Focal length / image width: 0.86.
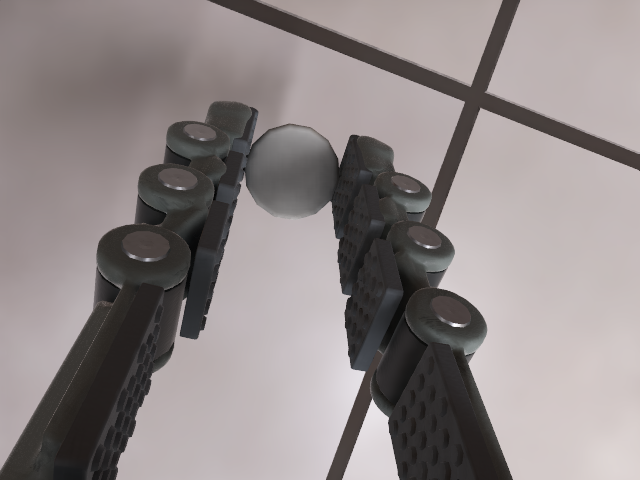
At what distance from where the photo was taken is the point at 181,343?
241mm

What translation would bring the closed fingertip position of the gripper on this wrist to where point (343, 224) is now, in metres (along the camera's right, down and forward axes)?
(0.013, 0.010, 0.002)

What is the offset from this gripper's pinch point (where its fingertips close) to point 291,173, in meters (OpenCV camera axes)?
(-0.001, -0.005, 0.012)

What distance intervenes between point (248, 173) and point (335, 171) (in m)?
0.025

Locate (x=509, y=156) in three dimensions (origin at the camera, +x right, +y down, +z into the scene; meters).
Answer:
(0.084, -0.037, 0.247)

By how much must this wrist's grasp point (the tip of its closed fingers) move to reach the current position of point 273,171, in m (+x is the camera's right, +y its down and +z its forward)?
(-0.006, -0.005, 0.011)

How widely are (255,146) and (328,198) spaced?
1.02 inches

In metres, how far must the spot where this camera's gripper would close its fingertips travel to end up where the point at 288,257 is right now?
0.095

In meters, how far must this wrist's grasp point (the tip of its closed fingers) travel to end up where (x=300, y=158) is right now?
0.014

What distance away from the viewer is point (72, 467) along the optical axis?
6.0 cm

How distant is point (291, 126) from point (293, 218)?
2.6cm

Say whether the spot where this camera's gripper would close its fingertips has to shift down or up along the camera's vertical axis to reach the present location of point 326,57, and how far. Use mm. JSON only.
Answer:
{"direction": "up", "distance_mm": 61}

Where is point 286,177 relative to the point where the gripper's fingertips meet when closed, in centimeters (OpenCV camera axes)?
(-0.3, -0.4, 1.2)

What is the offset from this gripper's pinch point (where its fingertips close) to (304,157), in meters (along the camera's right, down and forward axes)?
(0.002, -0.009, 0.011)

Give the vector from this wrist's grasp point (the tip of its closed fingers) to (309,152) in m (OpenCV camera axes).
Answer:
(0.004, -0.011, 0.011)

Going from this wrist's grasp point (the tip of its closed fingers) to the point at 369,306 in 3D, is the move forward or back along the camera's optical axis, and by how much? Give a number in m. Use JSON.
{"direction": "back", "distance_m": 0.041}

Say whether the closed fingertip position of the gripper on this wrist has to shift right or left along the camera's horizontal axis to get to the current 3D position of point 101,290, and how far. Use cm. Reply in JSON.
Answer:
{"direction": "left", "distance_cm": 2.8}

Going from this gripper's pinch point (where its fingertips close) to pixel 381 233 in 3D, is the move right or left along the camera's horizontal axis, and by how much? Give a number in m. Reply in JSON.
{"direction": "right", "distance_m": 0.021}

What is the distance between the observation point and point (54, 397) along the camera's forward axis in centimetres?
7.2

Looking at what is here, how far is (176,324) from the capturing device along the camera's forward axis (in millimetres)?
100
